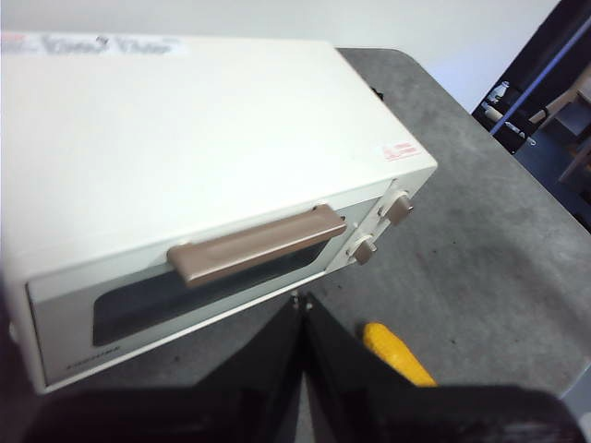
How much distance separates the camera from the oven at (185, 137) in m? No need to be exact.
Approximately 0.31 m
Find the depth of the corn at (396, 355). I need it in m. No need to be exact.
Approximately 0.46 m
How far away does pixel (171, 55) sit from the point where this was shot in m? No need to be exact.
Approximately 0.37 m
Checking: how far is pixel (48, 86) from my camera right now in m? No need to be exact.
Approximately 0.29 m
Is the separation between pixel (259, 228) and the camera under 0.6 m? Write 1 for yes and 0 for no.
1
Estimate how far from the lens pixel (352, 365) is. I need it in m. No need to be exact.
Approximately 0.09 m
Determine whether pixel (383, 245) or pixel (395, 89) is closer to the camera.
Pixel (383, 245)
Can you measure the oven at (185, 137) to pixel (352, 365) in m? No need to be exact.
Approximately 0.26 m
